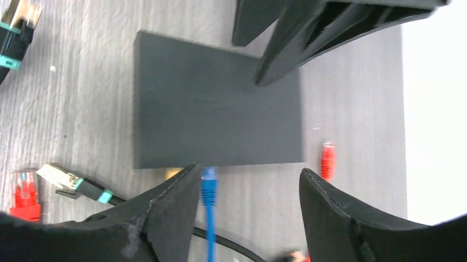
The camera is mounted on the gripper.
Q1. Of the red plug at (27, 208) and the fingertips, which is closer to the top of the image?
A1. the fingertips

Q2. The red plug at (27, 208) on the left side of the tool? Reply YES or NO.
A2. YES

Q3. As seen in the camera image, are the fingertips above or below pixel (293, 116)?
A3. below

